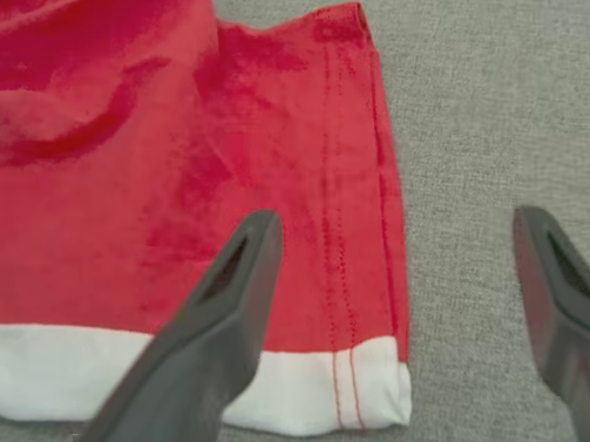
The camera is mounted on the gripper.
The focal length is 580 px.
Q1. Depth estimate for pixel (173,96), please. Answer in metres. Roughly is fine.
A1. 0.19 m

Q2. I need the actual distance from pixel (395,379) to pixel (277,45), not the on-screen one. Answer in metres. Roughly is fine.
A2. 0.14 m

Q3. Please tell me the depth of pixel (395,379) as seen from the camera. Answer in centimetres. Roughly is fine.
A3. 15 cm

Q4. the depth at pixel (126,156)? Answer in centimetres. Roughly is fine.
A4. 18 cm

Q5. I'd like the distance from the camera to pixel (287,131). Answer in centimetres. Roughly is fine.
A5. 20 cm

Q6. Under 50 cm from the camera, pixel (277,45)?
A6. Yep

